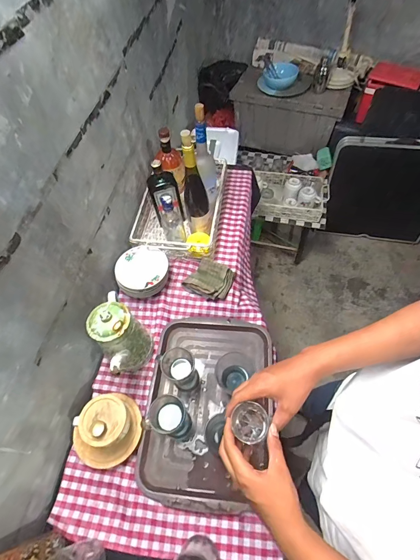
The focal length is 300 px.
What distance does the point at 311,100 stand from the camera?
5.246 ft

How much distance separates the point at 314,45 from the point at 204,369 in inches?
74.17

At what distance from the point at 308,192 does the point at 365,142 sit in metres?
0.410

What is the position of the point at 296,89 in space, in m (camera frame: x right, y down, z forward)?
(0.466, -1.017, 1.599)

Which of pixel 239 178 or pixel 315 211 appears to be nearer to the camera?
pixel 239 178

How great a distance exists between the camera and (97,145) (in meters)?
0.737

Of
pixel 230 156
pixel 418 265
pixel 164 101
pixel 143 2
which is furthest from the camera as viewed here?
pixel 418 265

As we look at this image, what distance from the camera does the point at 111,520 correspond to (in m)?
0.637

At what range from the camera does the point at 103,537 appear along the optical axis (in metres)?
0.620

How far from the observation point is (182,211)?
0.993 m

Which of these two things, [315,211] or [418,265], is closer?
[315,211]

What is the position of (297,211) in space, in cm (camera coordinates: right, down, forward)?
(43.5, -33.9, 148.1)

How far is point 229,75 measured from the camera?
69.85 inches

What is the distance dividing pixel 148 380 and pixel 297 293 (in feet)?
3.909

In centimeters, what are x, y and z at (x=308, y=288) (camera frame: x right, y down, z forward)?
(58.0, 5.2, 175.4)

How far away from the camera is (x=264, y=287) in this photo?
1.809 metres

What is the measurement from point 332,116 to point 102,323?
1624 mm

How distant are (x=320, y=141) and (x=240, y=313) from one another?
4.664ft

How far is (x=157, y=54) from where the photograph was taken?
1.094 m

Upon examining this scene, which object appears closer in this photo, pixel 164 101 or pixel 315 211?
pixel 164 101

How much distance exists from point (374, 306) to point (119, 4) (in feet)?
5.592

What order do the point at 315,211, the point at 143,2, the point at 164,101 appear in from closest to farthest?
1. the point at 143,2
2. the point at 164,101
3. the point at 315,211

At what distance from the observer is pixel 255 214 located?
1.530 meters
